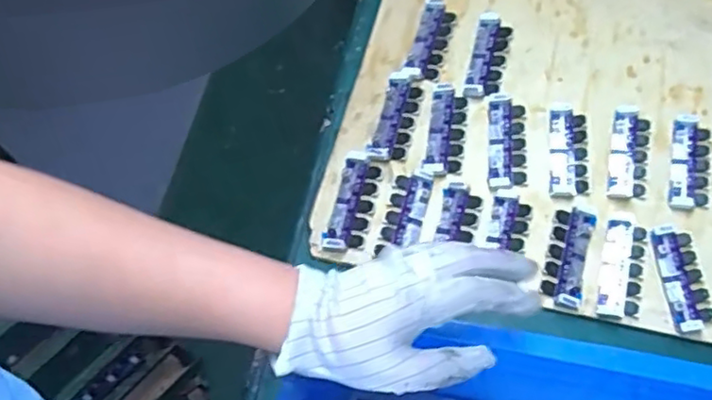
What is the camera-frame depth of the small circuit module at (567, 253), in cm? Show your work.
Edge pixels: (576, 207), (558, 307)
Physical size across the view ≈ 11.4 cm
Size in the image = √((576 - 558)² + (307 - 207)²) = 102 px
Focal length ≈ 640 px
Distance = focal length · physical size / size in the image = 640 · 11.4 / 102 = 71.5 cm
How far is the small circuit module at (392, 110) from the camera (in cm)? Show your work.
Edge pixels: (411, 72), (382, 161)
Physical size across the view ≈ 11.3 cm
Size in the image = √((411 - 382)² + (161 - 72)²) = 94 px
Distance = focal length · physical size / size in the image = 640 · 11.3 / 94 = 76.9 cm
